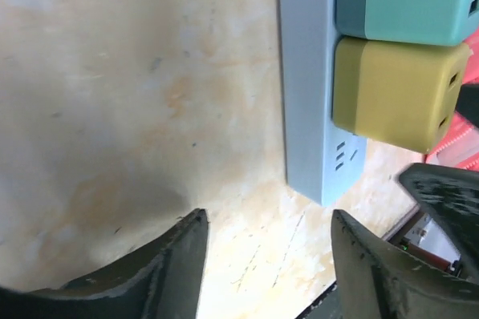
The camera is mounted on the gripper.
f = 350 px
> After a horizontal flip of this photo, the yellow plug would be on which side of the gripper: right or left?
Left
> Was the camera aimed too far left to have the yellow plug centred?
Yes
